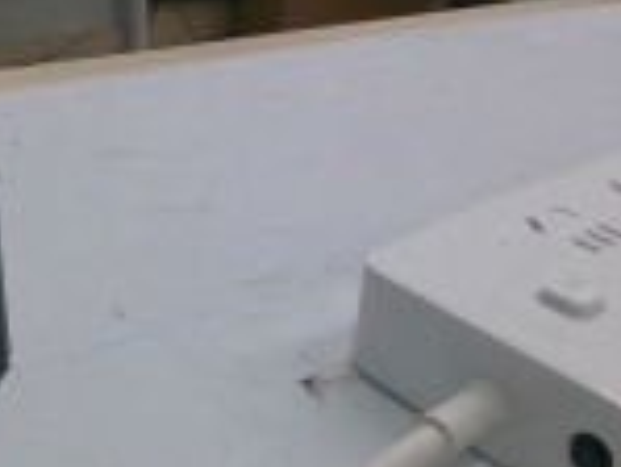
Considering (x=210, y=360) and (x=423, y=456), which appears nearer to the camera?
(x=423, y=456)

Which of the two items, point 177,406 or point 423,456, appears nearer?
point 423,456

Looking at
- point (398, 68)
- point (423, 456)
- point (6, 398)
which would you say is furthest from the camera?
point (398, 68)

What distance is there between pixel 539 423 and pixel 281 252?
0.373 feet

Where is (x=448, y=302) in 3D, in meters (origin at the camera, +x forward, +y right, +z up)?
(0.203, 0.030, -0.015)

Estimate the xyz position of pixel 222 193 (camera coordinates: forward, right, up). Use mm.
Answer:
(316, -31, 14)

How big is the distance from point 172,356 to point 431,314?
0.067 metres

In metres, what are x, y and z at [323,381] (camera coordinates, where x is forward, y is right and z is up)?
(0.224, 0.003, -0.036)

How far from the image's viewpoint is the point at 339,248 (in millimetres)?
287

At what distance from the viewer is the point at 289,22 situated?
8.831 ft

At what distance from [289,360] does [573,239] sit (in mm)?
79

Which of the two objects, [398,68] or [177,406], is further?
[398,68]

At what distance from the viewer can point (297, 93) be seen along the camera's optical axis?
421 millimetres

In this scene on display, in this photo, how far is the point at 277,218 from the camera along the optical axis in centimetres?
30.4

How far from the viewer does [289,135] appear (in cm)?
37.3

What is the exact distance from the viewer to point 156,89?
0.412m

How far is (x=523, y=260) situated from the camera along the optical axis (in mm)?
224

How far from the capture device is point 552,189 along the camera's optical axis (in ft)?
0.871

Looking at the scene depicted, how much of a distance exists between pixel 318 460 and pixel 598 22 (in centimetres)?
46.2

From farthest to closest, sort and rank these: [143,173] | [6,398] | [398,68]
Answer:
[398,68]
[143,173]
[6,398]

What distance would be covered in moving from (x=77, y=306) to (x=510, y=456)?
120mm

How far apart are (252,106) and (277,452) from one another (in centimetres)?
22.8

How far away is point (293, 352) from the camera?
0.235 metres
